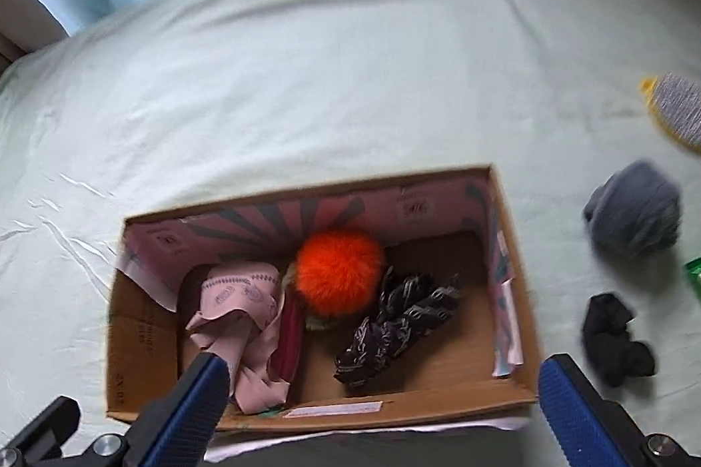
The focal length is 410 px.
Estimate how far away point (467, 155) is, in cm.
39.0
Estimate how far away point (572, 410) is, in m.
0.09
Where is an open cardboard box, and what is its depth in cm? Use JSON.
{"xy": [139, 365], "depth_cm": 29.3}
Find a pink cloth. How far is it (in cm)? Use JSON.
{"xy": [240, 318], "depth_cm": 28.0}
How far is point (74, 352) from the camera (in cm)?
37.2
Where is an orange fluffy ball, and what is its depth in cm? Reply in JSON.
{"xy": [336, 273], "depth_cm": 30.0}
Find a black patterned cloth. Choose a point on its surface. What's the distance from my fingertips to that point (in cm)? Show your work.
Where the fingertips would meet: at (382, 356), depth ~ 12.9 cm
Black patterned cloth: at (396, 329), depth ~ 30.5 cm
Ahead = object depth - fingertip depth = 30.5 - 12.9 = 17.6 cm
Right of the fingertips ~ 1.2 cm
Down from the fingertips ~ 2.8 cm
Straight-line distance = sqrt(ahead**2 + right**2 + down**2) = sqrt(17.6**2 + 1.2**2 + 2.8**2) = 17.9 cm
